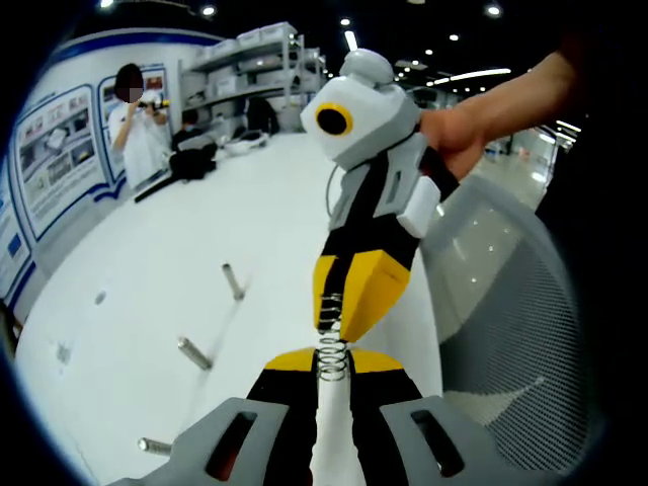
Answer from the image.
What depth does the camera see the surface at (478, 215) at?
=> about 25.6cm
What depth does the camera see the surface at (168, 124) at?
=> about 167.3cm
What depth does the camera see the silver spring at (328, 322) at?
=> about 11.7cm
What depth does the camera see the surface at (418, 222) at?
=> about 10.5cm
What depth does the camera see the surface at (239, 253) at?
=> about 35.2cm
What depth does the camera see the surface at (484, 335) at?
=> about 19.5cm
